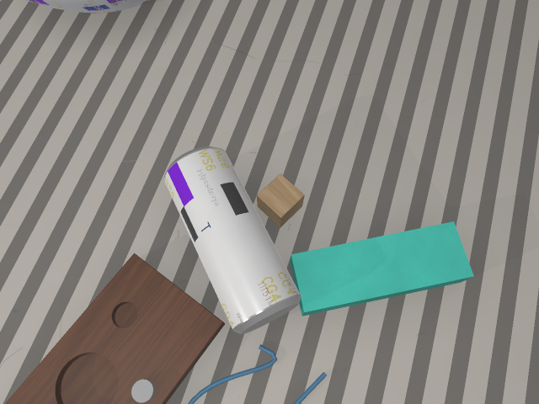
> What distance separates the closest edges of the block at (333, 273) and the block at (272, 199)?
about 3 cm
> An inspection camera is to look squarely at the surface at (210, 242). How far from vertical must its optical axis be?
about 34°
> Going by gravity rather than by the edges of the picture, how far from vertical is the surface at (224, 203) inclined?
about 77°
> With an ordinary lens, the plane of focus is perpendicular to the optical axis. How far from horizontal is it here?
about 21°
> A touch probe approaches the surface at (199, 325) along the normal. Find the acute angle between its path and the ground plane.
about 90°
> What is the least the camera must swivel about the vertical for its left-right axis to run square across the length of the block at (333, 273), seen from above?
about 79°
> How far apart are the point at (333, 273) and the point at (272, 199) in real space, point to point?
about 7 cm
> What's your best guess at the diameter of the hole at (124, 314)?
about 2 cm
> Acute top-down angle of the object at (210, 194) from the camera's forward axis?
about 26°
